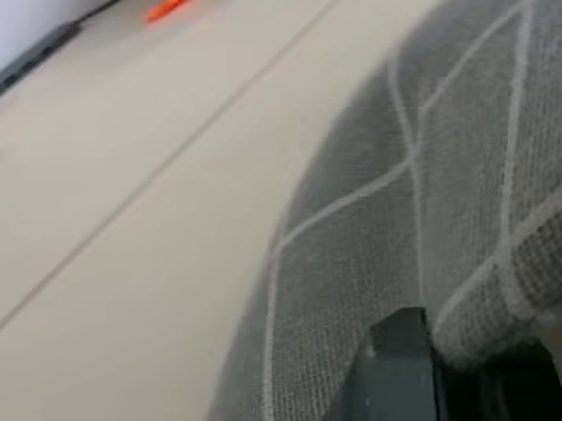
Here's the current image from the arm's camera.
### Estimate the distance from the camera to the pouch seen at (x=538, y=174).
around 67 millimetres

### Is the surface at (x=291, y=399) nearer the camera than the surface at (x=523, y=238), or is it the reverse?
the surface at (x=523, y=238)

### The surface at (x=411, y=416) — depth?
around 64 millimetres

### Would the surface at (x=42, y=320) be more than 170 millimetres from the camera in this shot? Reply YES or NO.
YES

